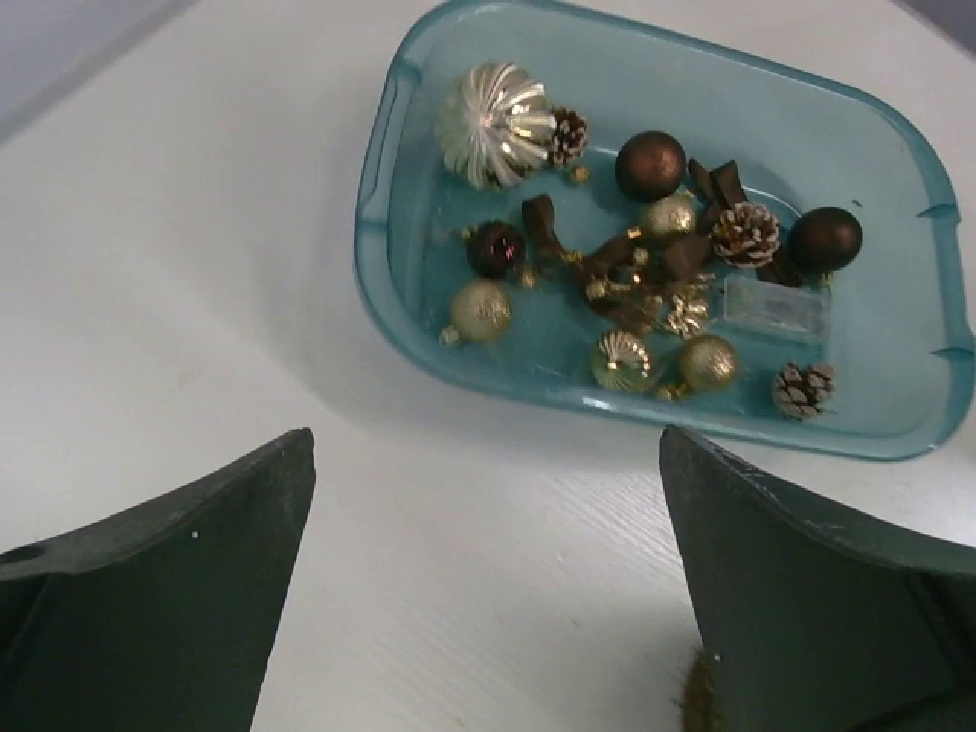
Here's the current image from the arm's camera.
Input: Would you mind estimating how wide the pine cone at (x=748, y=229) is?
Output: ~4.3 cm.
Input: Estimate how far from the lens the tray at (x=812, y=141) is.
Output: ~42.2 cm.
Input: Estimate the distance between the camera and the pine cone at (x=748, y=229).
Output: ~40.4 cm.
